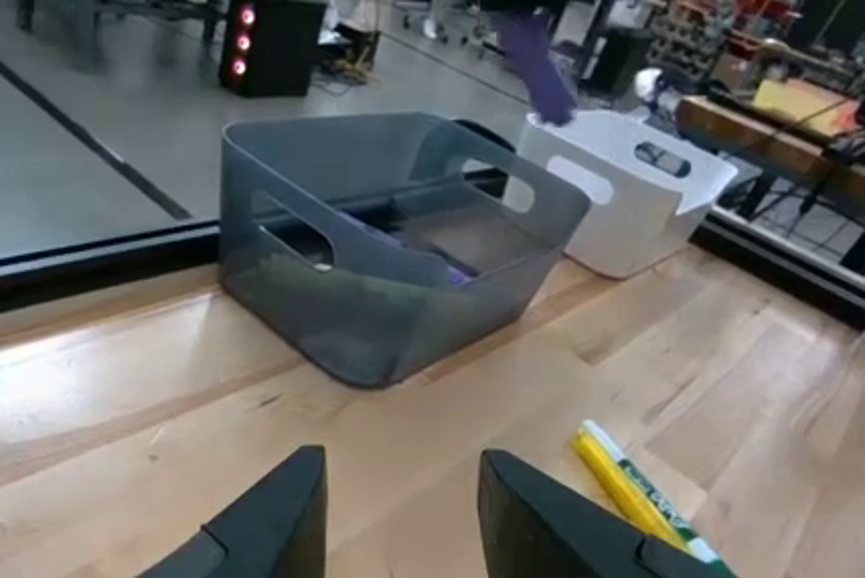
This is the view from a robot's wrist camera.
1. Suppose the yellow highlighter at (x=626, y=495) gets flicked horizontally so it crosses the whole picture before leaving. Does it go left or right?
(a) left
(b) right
a
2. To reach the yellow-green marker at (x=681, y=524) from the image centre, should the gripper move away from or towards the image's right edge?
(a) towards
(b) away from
a
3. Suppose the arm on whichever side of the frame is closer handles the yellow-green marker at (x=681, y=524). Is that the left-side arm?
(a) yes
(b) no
b
